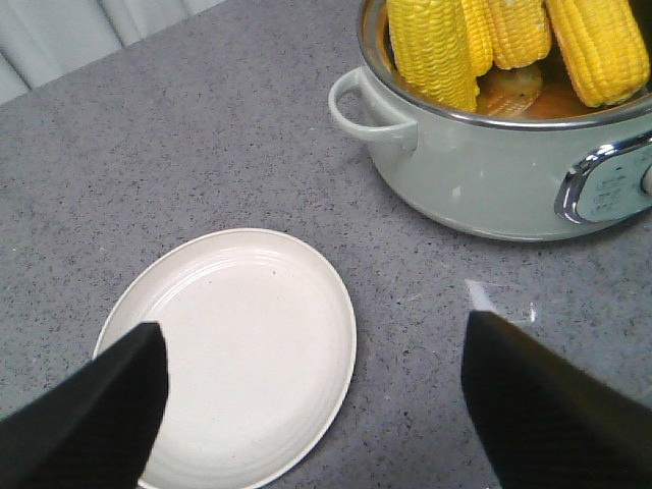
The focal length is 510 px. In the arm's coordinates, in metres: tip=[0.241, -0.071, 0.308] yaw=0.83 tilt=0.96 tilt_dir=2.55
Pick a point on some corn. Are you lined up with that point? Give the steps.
Corn: at (596, 31)
Where the gripper would land if lowered straight down: (384, 475)
Error right in the picture ≈ 0.167 m
Error up in the picture ≈ 0.254 m
Picture right, in the arm's axes = (cos(yaw), sin(yaw)) = (cos(0.83), sin(0.83)) = (0.675, 0.738)
Picture up, in the arm's axes = (-sin(yaw), cos(yaw)) = (-0.738, 0.675)
Move = error right * picture right + error up * picture up = 0.167 * (0.675, 0.738) + 0.254 * (-0.738, 0.675) = (-0.075, 0.295) m
Goal = tip + move = (0.241, -0.071) + (-0.075, 0.295) = (0.166, 0.224) m
Distance to move = sqrt((-0.075)^2 + 0.295^2) = 0.304 m
Lined up (within 0.02 m)? 0.304 >= 0.02, so no
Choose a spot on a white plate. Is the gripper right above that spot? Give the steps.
White plate: at (252, 310)
Where the gripper would land if lowered straight down: (384, 475)
Error right in the picture ≈ -0.095 m
Error up in the picture ≈ 0.117 m
Picture right, in the arm's axes = (cos(yaw), sin(yaw)) = (cos(0.83), sin(0.83)) = (0.675, 0.738)
Picture up, in the arm's axes = (-sin(yaw), cos(yaw)) = (-0.738, 0.675)
Move = error right * picture right + error up * picture up = -0.095 * (0.675, 0.738) + 0.117 * (-0.738, 0.675) = (-0.150, 0.009) m
Goal = tip + move = (0.241, -0.071) + (-0.150, 0.009) = (0.091, -0.062) m
Distance to move = sqrt((-0.150)^2 + 0.009^2) = 0.150 m
Lined up (within 0.02 m)? 0.150 >= 0.02, so no
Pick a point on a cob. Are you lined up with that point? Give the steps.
Cob: at (522, 38)
Where the gripper would land if lowered straight down: (384, 475)
Error right in the picture ≈ 0.128 m
Error up in the picture ≈ 0.280 m
Picture right, in the arm's axes = (cos(yaw), sin(yaw)) = (cos(0.83), sin(0.83)) = (0.675, 0.738)
Picture up, in the arm's axes = (-sin(yaw), cos(yaw)) = (-0.738, 0.675)
Move = error right * picture right + error up * picture up = 0.128 * (0.675, 0.738) + 0.280 * (-0.738, 0.675) = (-0.120, 0.283) m
Goal = tip + move = (0.241, -0.071) + (-0.120, 0.283) = (0.121, 0.212) m
Distance to move = sqrt((-0.120)^2 + 0.283^2) = 0.307 m
Lined up (within 0.02 m)? 0.307 >= 0.02, so no
